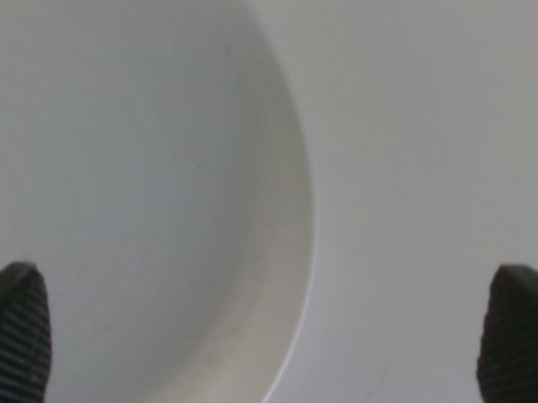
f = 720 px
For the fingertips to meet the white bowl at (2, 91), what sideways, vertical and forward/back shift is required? 6.5 cm left, 1.4 cm up, 7.7 cm forward
